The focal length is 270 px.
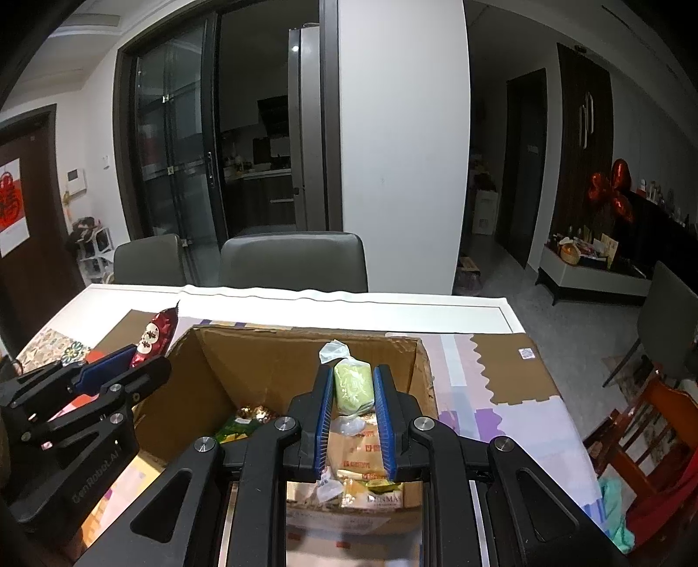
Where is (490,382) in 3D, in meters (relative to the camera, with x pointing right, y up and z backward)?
(0.211, -0.127, -0.364)

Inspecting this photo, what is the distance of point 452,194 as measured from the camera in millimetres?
1152

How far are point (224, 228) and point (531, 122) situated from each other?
298.4 cm

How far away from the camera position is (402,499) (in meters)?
0.207

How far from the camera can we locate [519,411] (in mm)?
310

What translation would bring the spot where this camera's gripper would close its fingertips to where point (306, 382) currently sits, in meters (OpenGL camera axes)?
(-0.050, -0.049, -0.139)

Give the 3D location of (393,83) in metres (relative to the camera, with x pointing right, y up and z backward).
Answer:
(0.179, 0.959, -0.892)

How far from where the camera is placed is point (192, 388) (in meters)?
0.239

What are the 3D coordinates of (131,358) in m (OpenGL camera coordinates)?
(-0.147, -0.039, -0.130)

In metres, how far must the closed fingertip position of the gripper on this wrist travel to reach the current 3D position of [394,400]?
0.040

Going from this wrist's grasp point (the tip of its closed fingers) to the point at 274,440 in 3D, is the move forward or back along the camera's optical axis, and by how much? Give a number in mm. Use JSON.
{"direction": "back", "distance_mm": 62}

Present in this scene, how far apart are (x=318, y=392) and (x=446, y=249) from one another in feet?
4.398

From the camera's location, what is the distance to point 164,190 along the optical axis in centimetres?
135.7

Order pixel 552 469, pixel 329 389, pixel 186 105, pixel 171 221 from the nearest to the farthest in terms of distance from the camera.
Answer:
1. pixel 329 389
2. pixel 552 469
3. pixel 186 105
4. pixel 171 221

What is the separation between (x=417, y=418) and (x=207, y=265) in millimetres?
1897

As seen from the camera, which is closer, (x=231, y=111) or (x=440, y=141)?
(x=440, y=141)

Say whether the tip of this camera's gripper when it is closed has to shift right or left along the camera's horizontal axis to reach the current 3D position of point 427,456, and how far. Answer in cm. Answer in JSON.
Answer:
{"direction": "right", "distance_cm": 2.0}

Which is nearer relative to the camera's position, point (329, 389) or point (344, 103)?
point (329, 389)

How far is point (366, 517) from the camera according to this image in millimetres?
115

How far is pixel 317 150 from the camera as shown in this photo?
1217mm

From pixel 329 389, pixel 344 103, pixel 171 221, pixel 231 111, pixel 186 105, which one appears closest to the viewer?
pixel 329 389

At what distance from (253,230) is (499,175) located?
3.202 metres

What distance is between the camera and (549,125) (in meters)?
1.539

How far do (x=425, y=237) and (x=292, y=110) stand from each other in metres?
1.029

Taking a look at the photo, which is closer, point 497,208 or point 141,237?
point 141,237

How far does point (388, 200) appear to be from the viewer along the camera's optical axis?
47.40 inches

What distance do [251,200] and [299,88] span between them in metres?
2.274
